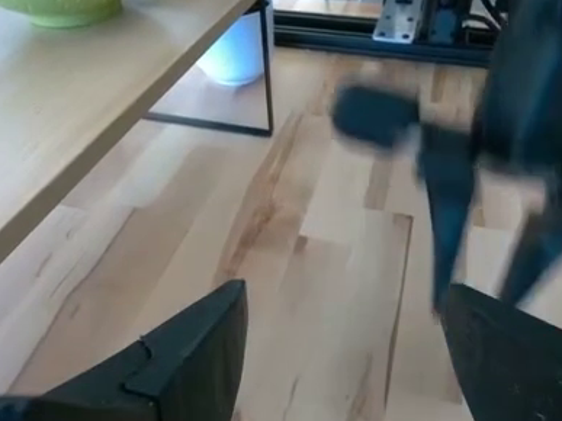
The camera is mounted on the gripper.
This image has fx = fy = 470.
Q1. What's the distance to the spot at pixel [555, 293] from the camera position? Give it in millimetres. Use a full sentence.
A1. The spot at pixel [555, 293] sits 322 millimetres from the camera.

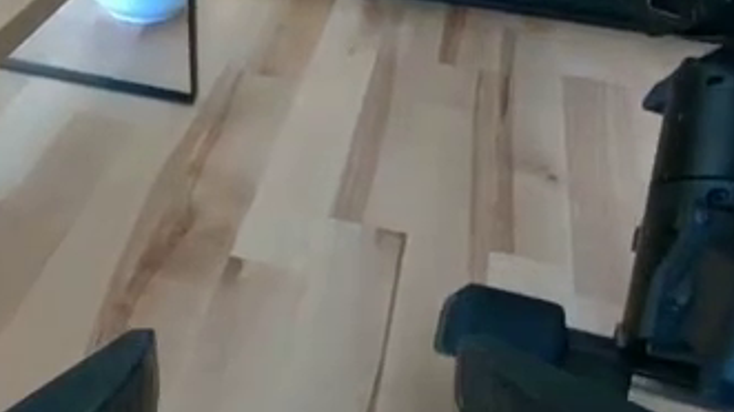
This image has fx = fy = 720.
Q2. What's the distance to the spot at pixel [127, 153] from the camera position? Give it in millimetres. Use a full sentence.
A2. The spot at pixel [127, 153] sits 418 millimetres from the camera.

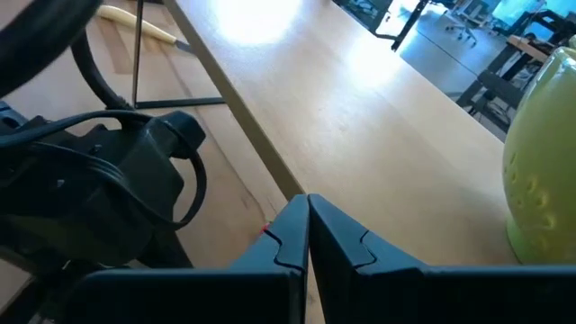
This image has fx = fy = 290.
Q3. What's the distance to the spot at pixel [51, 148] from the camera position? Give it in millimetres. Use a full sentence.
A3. The spot at pixel [51, 148] sits 121 millimetres from the camera.

